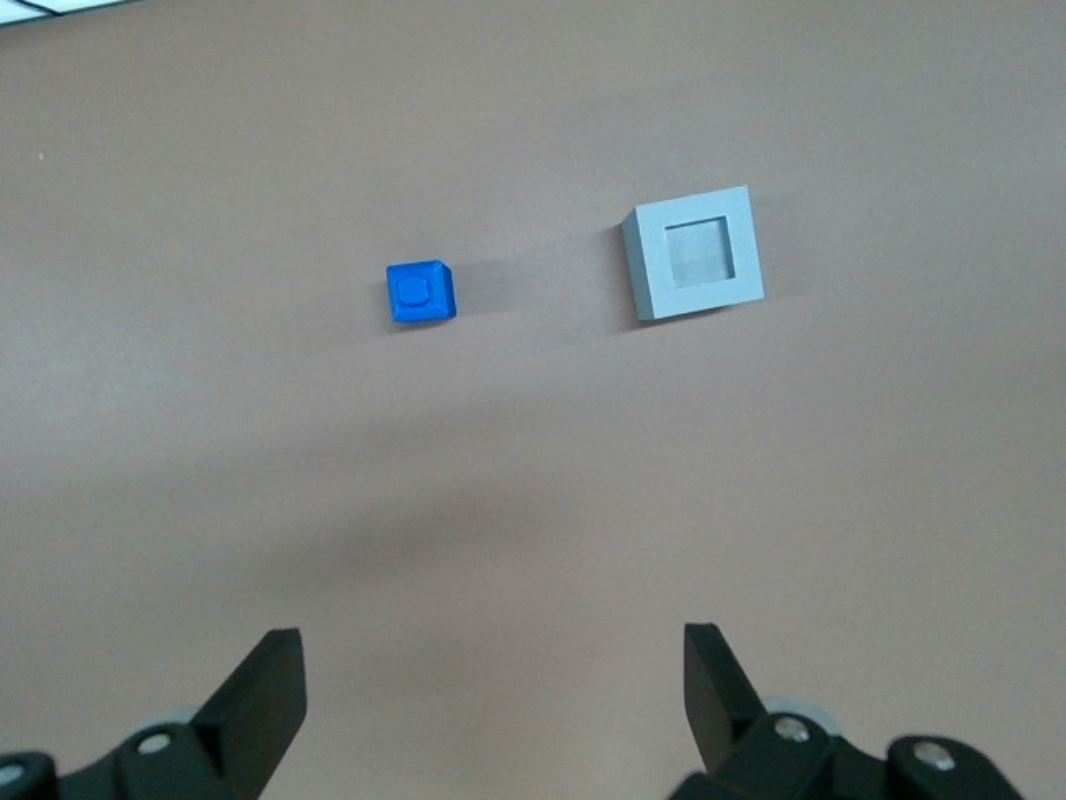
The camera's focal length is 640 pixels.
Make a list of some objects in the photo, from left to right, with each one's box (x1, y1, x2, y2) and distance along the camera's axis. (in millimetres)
blue cube: [386, 260, 456, 323]; 509 mm
light blue square block: [621, 187, 765, 320]; 517 mm

